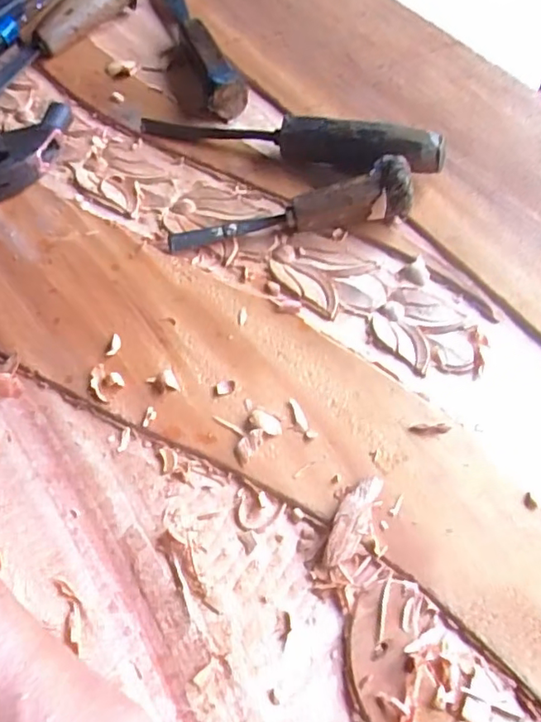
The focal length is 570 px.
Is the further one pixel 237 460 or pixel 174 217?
pixel 174 217

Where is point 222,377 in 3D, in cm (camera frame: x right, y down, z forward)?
(-3.1, 1.0, 36.9)

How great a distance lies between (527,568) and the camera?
0.31 meters

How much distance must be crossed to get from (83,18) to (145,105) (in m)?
0.11

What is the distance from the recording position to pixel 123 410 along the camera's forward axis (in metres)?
0.36

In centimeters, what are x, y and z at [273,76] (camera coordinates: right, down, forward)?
(0.3, -25.7, 51.6)

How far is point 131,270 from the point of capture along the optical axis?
1.359 ft

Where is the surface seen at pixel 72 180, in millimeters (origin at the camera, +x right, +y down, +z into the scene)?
(-161, -147, 465)

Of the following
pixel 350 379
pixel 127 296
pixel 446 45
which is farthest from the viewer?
pixel 446 45

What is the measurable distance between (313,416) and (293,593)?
0.10m

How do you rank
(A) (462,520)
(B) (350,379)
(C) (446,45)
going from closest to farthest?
1. (A) (462,520)
2. (B) (350,379)
3. (C) (446,45)

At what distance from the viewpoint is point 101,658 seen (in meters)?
0.30

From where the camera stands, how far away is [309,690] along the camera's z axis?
28.9cm

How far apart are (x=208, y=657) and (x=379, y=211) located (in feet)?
1.01

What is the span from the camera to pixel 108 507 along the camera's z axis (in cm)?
33.7

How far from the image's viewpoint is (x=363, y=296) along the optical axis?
1.315 feet

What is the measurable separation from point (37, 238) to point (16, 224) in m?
0.02

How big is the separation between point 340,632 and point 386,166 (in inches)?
11.98

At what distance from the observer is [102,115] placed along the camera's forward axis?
497mm

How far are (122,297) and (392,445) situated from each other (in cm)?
21.1

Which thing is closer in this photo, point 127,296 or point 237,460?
point 237,460

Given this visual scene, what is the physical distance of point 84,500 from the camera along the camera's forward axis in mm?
339

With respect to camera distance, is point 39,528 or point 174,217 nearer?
point 39,528
